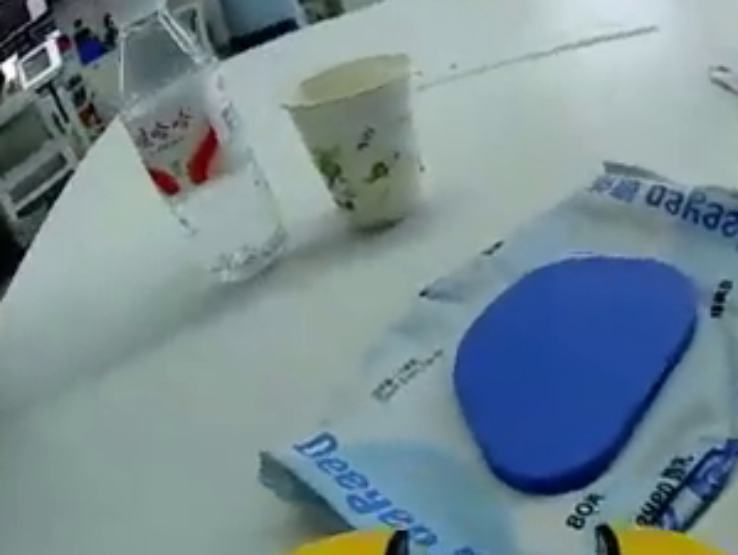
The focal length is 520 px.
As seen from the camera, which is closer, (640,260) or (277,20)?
(640,260)

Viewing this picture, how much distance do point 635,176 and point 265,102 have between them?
45.1 centimetres

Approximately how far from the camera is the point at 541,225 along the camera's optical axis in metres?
0.234

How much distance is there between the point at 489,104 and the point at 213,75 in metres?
0.227

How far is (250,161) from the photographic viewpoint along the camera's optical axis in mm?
273

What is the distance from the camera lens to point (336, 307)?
253 millimetres

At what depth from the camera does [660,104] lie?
0.320 metres

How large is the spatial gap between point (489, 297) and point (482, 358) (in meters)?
0.037

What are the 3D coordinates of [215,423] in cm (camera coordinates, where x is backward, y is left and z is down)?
(-22.0, 7.0, 6.2)

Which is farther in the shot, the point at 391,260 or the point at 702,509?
the point at 391,260

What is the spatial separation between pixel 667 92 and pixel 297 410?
342mm

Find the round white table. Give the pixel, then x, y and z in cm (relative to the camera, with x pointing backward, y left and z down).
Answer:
(139, 442), at (-22.6, 11.4, 7.5)

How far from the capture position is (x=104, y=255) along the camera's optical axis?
15.99 inches

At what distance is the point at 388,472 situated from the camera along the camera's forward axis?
16.1cm

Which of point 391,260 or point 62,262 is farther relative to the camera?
point 62,262

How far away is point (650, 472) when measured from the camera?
5.37 inches

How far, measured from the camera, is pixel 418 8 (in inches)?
30.94

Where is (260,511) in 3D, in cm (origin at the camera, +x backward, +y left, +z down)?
(-17.8, 4.4, 8.5)
